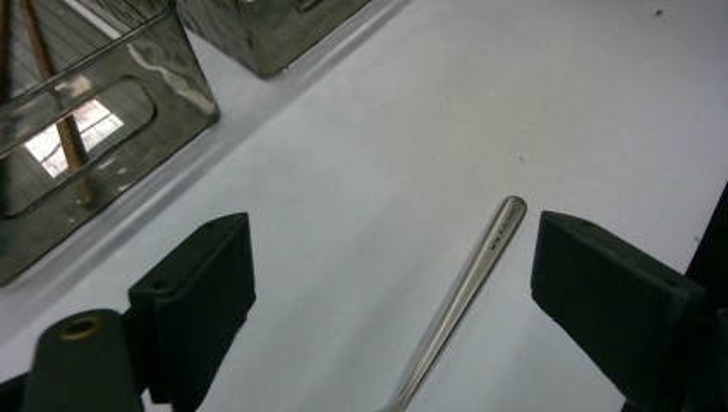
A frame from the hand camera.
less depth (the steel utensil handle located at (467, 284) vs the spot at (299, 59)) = steel utensil handle located at (467, 284)
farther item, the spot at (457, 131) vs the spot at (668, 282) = spot at (457, 131)
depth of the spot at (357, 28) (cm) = 27.2
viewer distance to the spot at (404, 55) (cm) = 26.0
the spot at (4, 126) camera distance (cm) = 14.2
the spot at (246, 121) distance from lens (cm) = 23.4
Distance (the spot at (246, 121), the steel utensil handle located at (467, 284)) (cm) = 16.3
